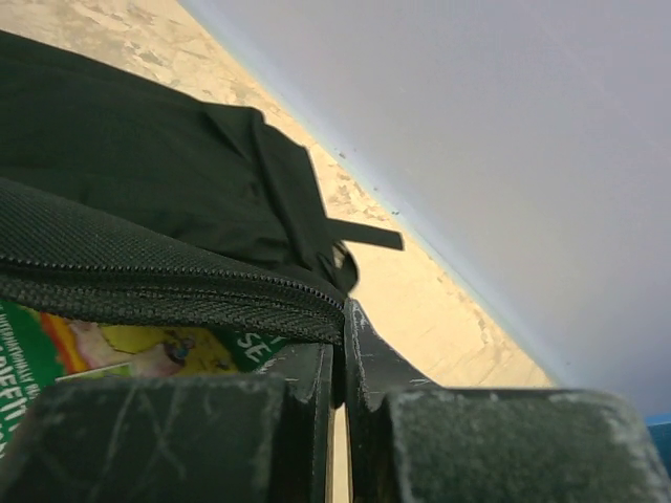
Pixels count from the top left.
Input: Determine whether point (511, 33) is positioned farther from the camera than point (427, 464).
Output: yes
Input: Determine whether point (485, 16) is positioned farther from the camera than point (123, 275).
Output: yes
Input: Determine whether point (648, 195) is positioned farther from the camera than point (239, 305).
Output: yes
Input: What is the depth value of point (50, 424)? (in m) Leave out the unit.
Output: 0.031
